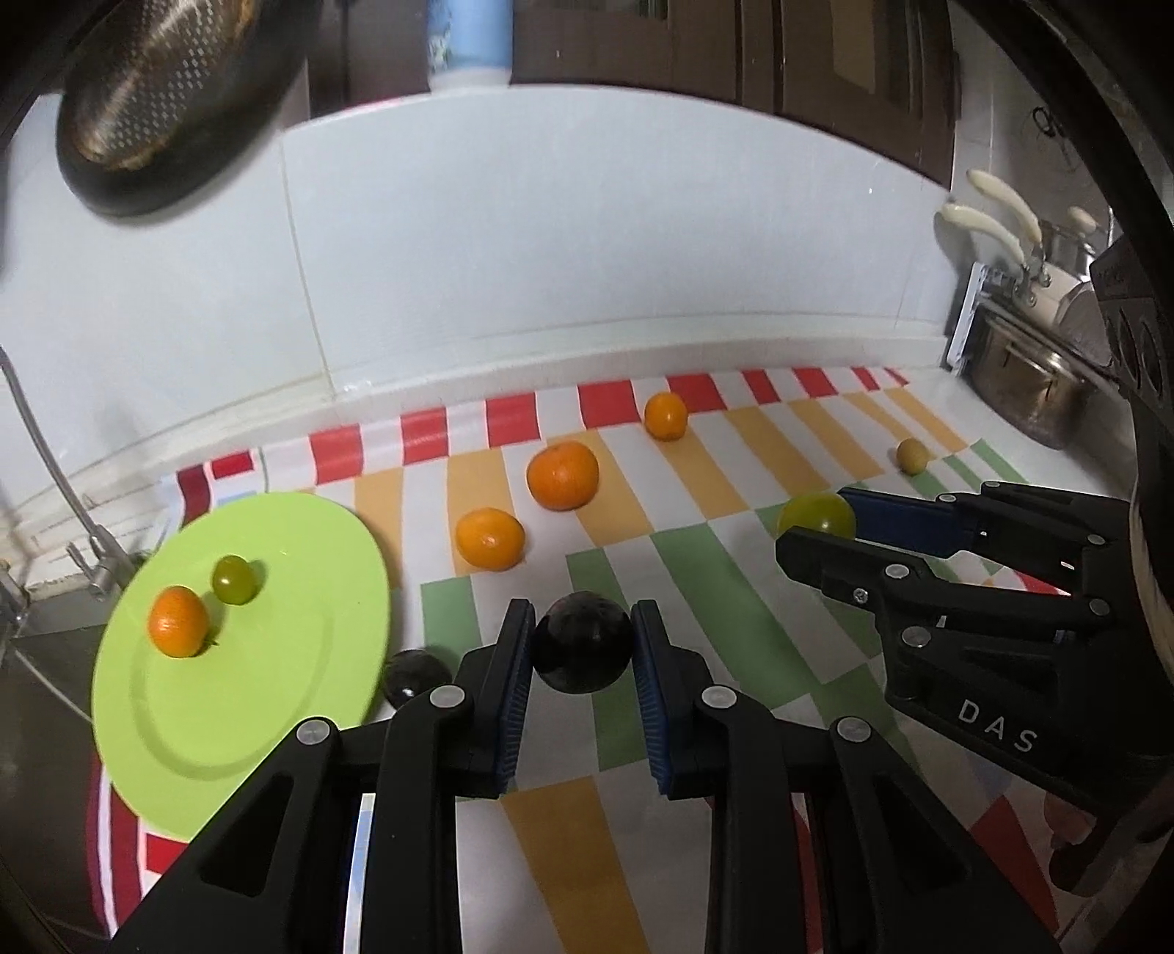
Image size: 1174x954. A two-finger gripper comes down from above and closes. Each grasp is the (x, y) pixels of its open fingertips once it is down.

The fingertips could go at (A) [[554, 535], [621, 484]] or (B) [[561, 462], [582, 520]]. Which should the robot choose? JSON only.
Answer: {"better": "B", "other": "slips"}

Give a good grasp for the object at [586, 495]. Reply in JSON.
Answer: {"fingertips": [[504, 489], [623, 493]]}

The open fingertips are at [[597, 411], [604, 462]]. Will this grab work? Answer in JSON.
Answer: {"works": false, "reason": "misses"}

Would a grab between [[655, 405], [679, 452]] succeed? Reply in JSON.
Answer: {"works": true}

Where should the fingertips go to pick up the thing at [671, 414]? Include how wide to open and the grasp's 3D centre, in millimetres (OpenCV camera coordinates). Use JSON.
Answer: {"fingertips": [[622, 429], [707, 427]], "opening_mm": 62, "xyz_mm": [60, -51, 315]}

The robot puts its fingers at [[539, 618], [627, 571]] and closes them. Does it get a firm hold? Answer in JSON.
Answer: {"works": false, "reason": "misses"}

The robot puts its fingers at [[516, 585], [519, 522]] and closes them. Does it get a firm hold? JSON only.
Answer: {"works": true}

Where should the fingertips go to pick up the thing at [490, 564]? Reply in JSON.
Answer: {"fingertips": [[436, 552], [553, 545]]}

